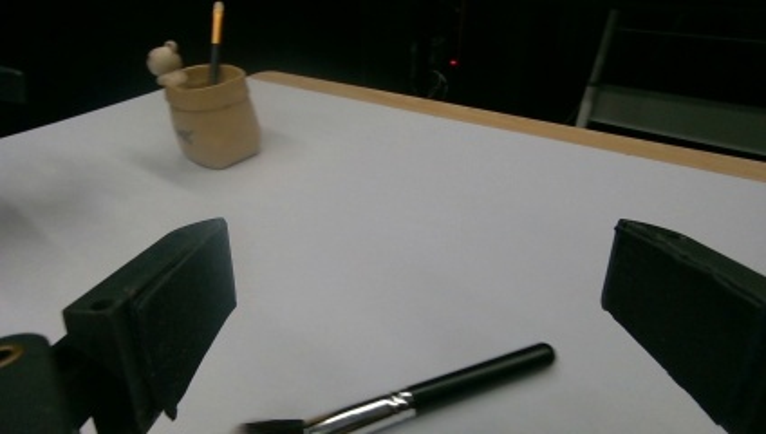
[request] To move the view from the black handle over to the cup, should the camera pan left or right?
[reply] Left
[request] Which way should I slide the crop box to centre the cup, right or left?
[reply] Left
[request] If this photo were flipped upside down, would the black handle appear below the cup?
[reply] No
